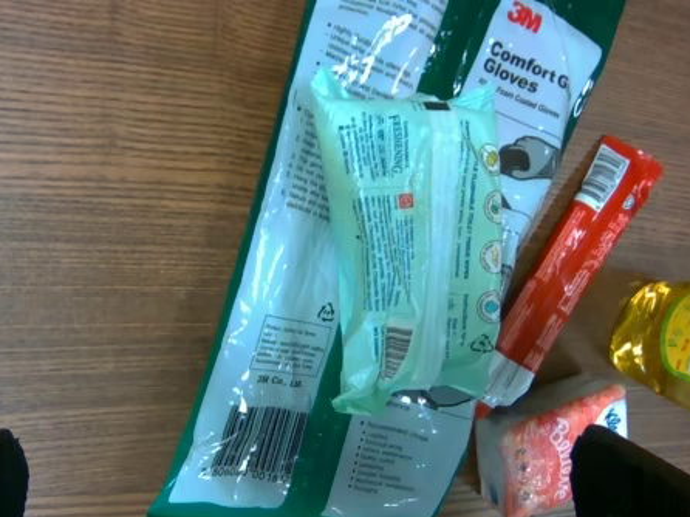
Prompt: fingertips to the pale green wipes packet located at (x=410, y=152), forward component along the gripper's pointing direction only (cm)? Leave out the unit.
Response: 10.9

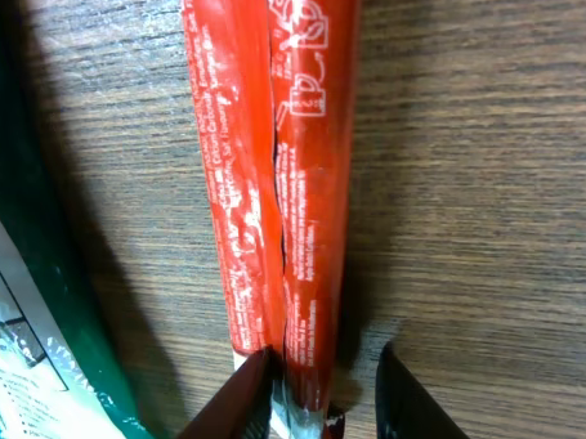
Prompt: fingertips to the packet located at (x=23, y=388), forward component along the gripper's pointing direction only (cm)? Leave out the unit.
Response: 1.9

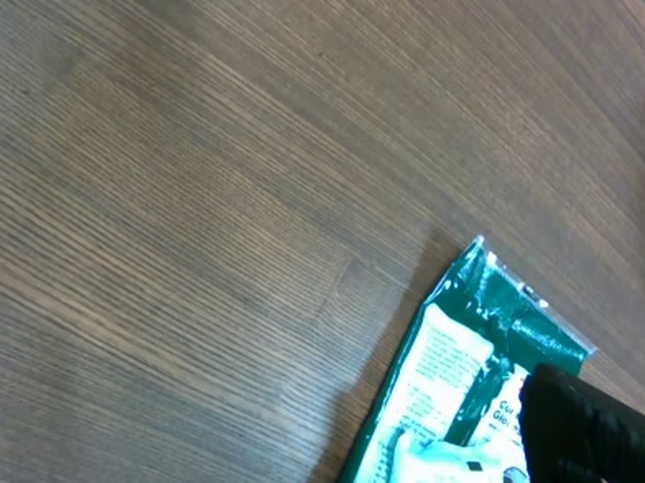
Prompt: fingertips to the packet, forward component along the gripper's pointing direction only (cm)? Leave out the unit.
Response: 17.5

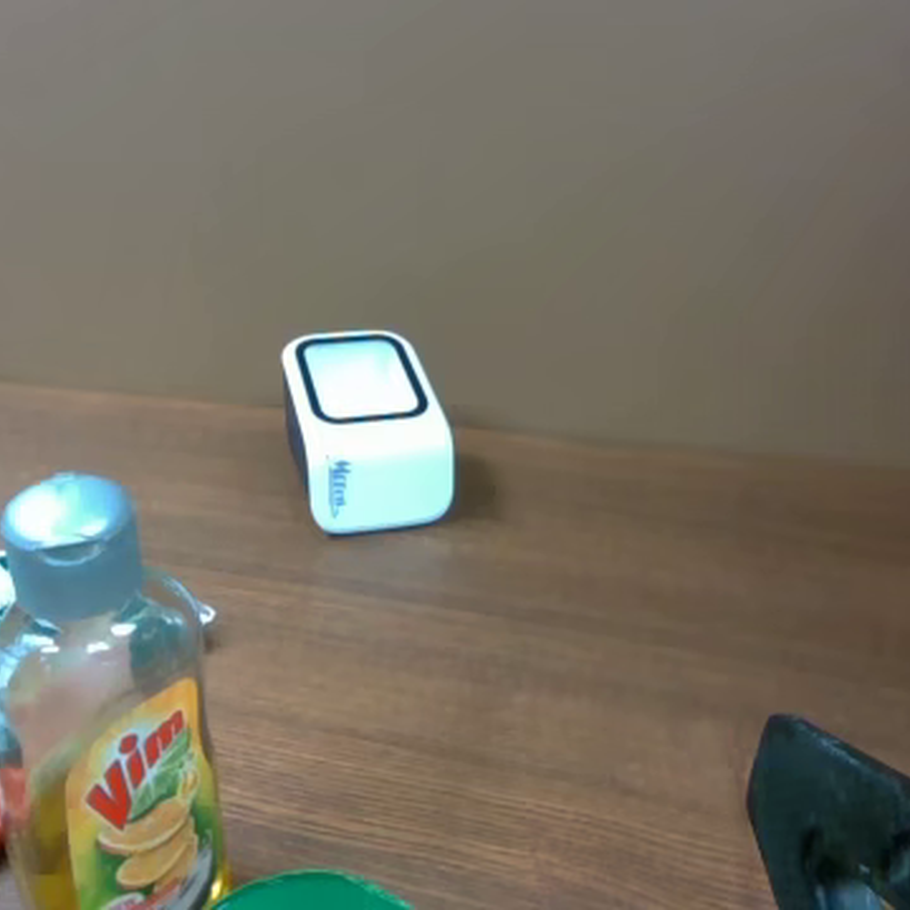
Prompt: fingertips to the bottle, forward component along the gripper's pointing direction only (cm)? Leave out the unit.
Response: 8.4

